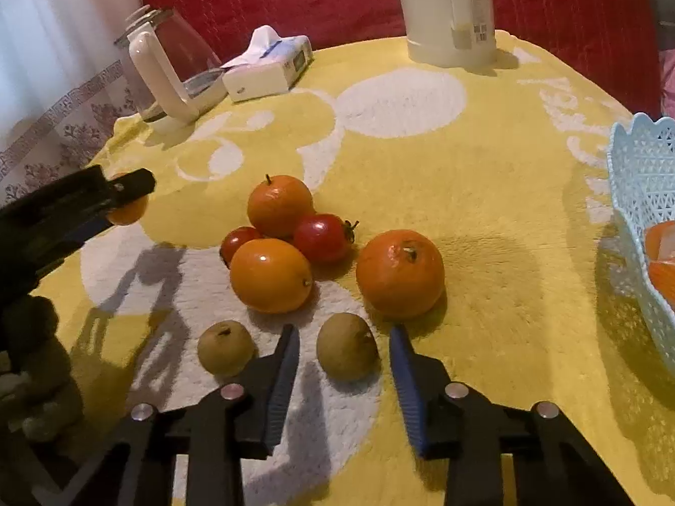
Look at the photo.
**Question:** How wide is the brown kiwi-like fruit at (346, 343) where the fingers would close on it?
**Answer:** In reality, the brown kiwi-like fruit at (346, 343) is 2.4cm wide.

